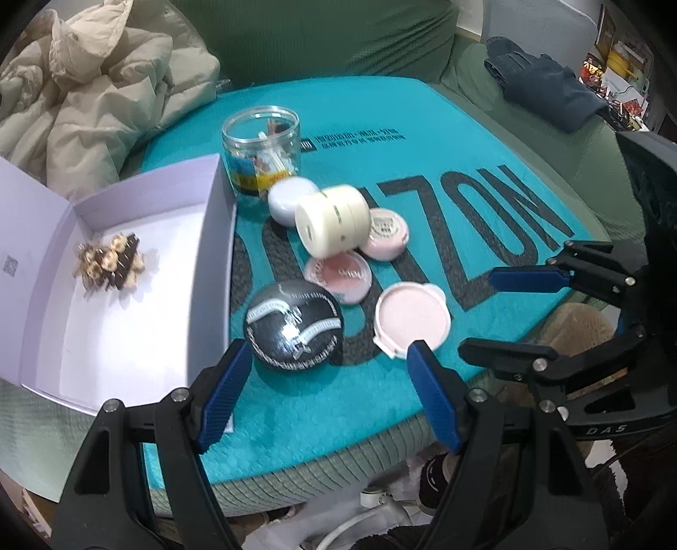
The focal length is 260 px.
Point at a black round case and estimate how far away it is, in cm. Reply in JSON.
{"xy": [293, 326], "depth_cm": 16.1}
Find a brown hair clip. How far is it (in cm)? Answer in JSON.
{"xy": [111, 261], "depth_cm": 16.5}
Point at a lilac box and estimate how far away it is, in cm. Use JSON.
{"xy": [212, 220], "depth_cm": 17.9}
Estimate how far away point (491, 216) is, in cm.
27.5
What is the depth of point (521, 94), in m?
0.385
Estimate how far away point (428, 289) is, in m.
0.192
